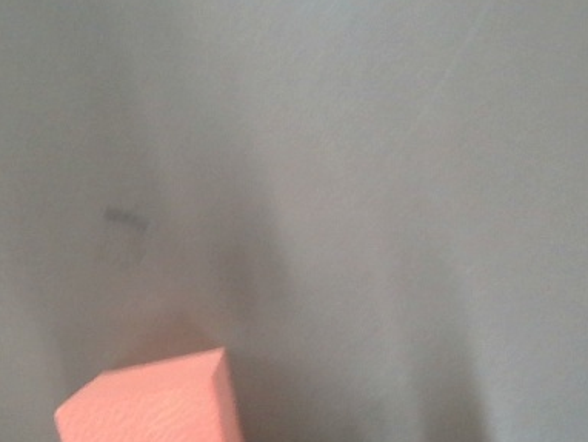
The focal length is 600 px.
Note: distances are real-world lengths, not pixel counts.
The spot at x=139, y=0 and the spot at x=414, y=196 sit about 15.0 cm from each other.
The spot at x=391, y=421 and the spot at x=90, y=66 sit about 21.0 cm from each other.
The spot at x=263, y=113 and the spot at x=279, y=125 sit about 0.9 cm from each other.
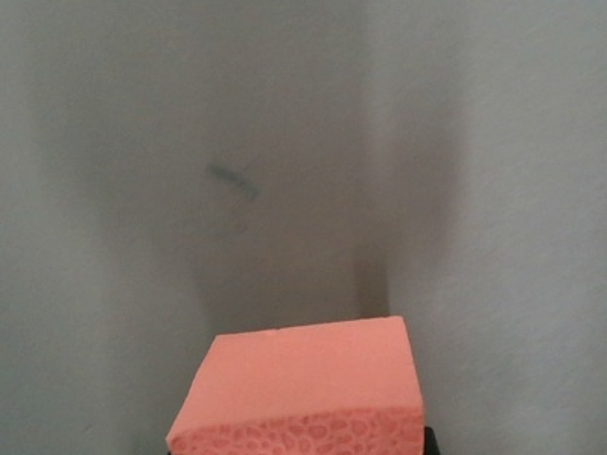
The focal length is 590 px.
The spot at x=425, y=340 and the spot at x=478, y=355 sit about 2.0 cm from each other.
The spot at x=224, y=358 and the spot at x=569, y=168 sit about 12.6 cm from each other.
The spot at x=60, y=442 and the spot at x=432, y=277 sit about 16.6 cm from each other.
